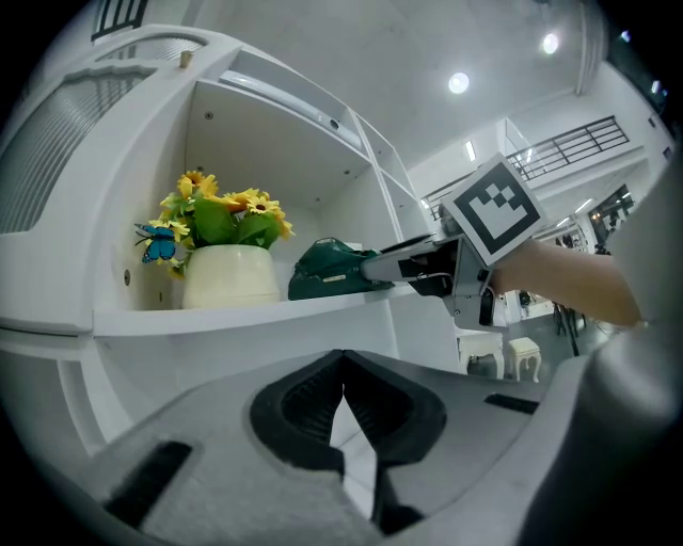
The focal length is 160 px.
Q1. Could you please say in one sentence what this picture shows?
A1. A gripper-mounted fisheye camera looks towards a white shelving unit holding a pot of yellow flowers and a dark green item, with another gripper reaching in from the right.

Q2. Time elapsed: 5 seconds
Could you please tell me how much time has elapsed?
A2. The time elapsed is 5 seconds.

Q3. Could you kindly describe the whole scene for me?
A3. A white cabinet with open shelves stands in a bright indoor space, holding yellow artificial-looking flowers in a cream pot with a blue butterfly beside them, and a dark green item. A second gripper with a black-and-white square marker reaches in from the right, with a person's arm visible behind it. White stools and an upper level with dark railings can be seen in the background.

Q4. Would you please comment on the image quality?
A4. The picture has strong fisheye distortion with dark corners, but the main objects are clear enough to recognise.

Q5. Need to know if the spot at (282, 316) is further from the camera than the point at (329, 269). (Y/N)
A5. N

